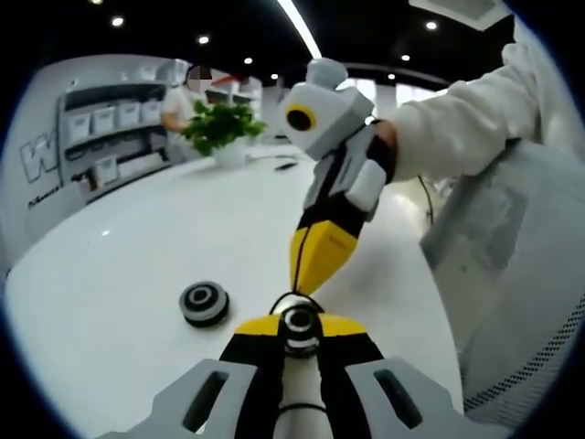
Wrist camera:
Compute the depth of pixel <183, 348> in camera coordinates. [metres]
0.107 m

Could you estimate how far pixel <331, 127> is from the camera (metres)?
0.143 m

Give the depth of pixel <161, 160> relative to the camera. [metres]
2.032 m

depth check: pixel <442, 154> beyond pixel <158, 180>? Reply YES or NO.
NO

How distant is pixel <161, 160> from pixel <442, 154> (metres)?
2.825 m

